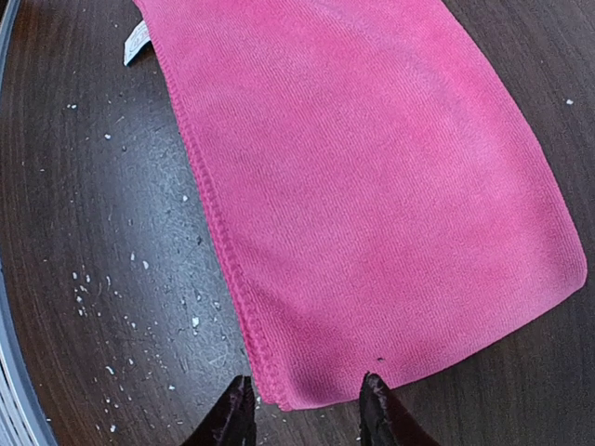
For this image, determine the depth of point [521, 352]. Estimated at 118 mm.
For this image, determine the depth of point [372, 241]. Estimated at 119 mm.
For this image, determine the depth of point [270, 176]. Estimated at 128 mm.
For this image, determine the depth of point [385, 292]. Estimated at 116 mm.
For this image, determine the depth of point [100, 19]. Estimated at 174 mm.
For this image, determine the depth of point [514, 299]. Estimated at 105 mm.
